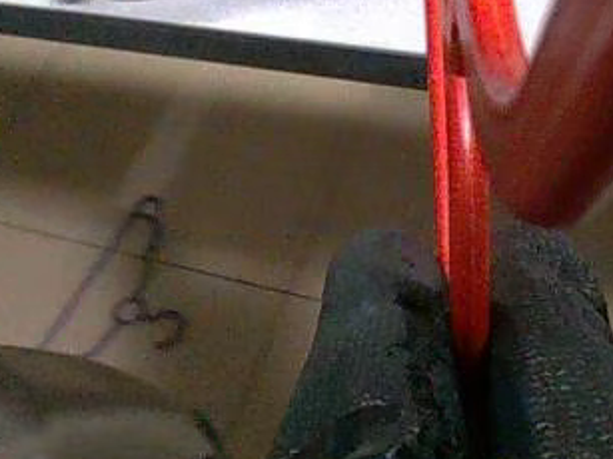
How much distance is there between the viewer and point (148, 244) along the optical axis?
108.2 centimetres

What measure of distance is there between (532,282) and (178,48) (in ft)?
0.681

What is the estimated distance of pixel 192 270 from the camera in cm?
104.2

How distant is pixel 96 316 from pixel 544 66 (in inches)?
40.40

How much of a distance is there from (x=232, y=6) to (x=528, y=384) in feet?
0.704

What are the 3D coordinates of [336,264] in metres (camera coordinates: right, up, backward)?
(0.003, -0.003, -0.080)

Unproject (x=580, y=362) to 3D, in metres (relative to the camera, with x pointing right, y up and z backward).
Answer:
(0.022, -0.011, -0.063)

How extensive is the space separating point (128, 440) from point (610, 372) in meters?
0.454

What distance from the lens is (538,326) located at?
6.7 centimetres

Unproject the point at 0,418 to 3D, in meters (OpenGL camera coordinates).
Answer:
(-0.140, -0.087, -0.395)

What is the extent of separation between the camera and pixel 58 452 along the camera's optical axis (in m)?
0.425

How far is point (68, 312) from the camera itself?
1.045 meters

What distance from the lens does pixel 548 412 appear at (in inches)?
2.33

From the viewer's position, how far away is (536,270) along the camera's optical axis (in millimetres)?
73

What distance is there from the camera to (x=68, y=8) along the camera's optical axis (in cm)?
26.3

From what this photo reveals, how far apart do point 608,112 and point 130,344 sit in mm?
990

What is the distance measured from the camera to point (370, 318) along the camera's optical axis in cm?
6.9

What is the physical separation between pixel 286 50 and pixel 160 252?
0.847m
